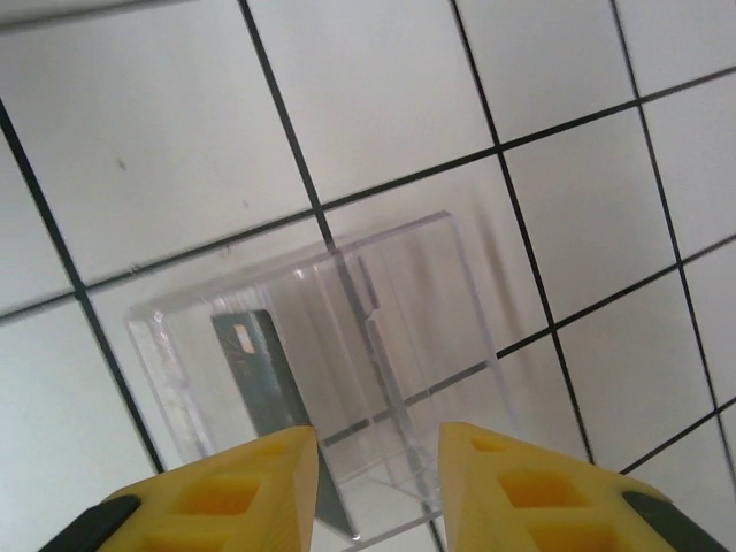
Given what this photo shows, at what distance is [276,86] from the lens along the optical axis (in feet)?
0.643

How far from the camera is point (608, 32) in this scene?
9.90 inches

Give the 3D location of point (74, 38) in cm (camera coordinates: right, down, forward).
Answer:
(-11.2, -9.3, 17.2)

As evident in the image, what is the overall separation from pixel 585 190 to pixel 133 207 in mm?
225

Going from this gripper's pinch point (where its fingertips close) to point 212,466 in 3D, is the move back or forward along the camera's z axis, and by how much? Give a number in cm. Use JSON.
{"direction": "back", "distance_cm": 2.1}

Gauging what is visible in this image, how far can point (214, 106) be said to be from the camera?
0.188 metres

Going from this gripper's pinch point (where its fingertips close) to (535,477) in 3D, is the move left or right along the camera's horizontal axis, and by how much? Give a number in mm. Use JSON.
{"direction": "right", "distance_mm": 24}

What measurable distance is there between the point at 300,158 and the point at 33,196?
103 millimetres

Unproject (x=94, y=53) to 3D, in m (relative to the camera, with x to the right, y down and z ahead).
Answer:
(-0.106, -0.088, 0.174)

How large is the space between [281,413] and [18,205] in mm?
127

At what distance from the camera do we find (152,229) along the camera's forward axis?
18.2 centimetres

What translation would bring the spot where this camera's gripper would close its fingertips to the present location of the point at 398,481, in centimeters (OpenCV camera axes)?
(1.3, 6.3, 12.6)

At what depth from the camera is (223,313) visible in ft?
0.624

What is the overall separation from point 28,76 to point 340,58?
0.123 meters

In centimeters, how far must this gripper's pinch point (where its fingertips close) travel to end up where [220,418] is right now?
11.9

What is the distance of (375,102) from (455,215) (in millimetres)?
66

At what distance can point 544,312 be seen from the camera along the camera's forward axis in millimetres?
243

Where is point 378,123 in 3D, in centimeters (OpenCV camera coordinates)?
(0.5, -7.3, 21.1)

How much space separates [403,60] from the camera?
8.41 inches

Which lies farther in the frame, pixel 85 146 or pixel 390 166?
pixel 390 166

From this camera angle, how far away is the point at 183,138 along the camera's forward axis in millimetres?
185

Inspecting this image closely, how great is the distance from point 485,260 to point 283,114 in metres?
0.120

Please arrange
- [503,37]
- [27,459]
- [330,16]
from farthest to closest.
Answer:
[503,37]
[330,16]
[27,459]

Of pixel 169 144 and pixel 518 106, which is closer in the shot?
pixel 169 144

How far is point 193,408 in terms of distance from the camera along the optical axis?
18.7 cm

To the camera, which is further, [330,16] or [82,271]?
[330,16]

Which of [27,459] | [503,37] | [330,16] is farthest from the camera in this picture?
[503,37]
